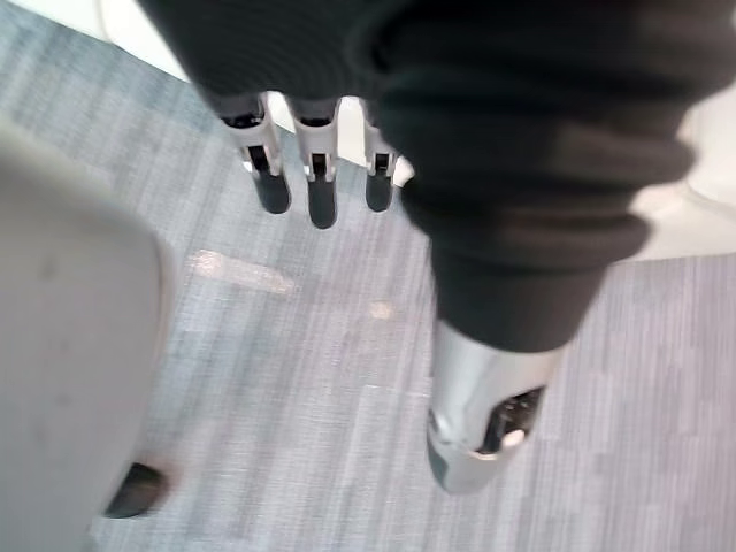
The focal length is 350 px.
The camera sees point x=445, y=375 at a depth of 0.072 meters.
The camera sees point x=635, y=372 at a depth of 1.141 meters.
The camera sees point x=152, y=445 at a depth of 0.499 meters.
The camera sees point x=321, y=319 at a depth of 0.628 meters.
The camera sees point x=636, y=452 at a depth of 1.122 meters.
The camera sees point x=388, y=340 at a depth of 0.688 meters.
